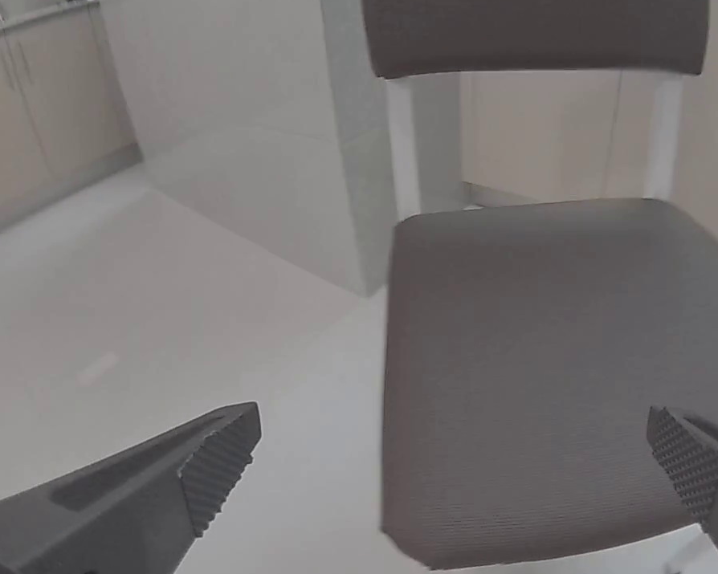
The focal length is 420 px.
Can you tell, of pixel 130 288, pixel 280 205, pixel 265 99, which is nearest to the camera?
pixel 265 99

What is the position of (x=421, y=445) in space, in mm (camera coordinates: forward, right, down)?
(261, 37, 102)

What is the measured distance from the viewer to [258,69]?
2.596 ft

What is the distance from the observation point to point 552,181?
0.991 meters

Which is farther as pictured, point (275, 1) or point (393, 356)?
point (275, 1)

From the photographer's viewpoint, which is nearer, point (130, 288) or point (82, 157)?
point (130, 288)

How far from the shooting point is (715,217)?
0.740 metres

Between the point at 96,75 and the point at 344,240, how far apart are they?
1.565 meters

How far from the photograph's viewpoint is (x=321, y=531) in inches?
24.92

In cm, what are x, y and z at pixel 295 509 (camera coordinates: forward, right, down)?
(66.8, -11.3, 36.5)

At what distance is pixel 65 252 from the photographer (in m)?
1.400

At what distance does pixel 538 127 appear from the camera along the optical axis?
0.922 m

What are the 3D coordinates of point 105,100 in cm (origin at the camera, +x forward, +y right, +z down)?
(167.8, -119.6, -78.4)

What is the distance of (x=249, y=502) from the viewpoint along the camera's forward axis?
26.98 inches

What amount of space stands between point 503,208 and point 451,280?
148mm

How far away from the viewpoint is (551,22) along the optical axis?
1.069 feet

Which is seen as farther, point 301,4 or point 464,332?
point 301,4

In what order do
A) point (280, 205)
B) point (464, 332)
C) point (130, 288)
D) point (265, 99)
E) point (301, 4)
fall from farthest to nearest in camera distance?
point (130, 288), point (280, 205), point (265, 99), point (301, 4), point (464, 332)

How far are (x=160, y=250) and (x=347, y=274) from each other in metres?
0.703

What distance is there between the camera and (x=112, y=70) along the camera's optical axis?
162.9cm

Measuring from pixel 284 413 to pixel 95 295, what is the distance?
766 mm

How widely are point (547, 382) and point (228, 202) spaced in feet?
3.718

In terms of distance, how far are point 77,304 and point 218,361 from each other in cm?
57.3
